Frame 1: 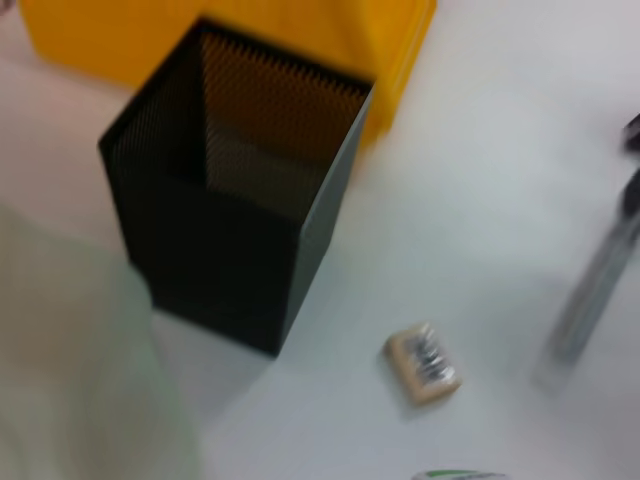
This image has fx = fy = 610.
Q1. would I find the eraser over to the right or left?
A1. Right.

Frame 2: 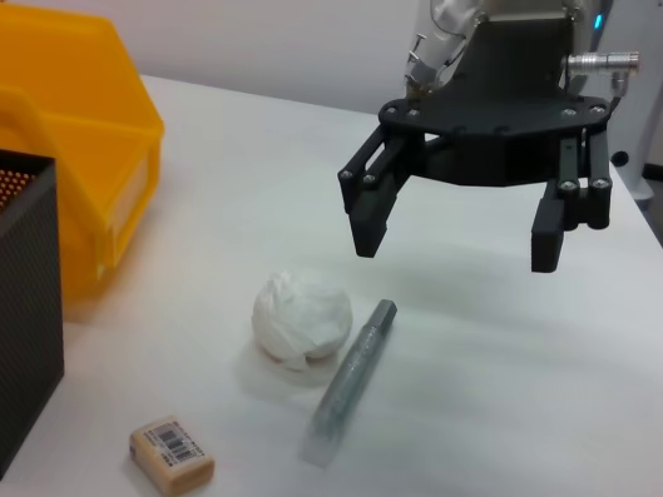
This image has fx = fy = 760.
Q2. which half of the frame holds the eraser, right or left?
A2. Left.

